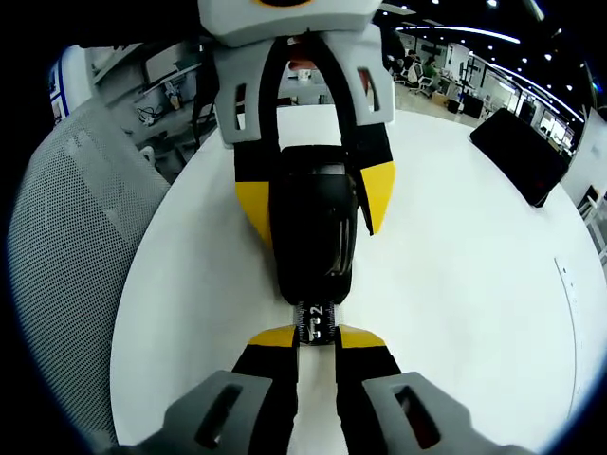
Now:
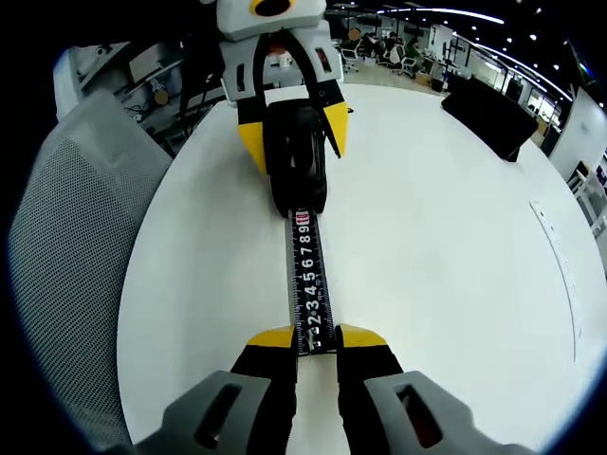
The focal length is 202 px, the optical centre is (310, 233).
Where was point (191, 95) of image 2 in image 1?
[204, 103]
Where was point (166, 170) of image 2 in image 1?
[165, 193]
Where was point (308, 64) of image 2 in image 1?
[345, 93]
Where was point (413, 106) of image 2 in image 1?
[442, 138]
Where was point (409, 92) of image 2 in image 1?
[433, 119]
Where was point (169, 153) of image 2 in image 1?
[179, 159]
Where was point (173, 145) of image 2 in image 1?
[184, 151]
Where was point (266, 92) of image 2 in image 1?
[281, 111]
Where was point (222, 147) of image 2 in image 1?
[226, 179]
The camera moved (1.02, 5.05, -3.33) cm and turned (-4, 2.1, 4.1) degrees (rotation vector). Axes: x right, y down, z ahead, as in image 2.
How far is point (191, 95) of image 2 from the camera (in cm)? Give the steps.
In image 1: (204, 103)
Lens distortion: too large to triangulate
Depth ≈ 72.1 cm
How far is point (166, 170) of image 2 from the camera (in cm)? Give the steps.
In image 1: (165, 193)
Lens distortion: too large to triangulate
Depth ≈ 25.7 cm
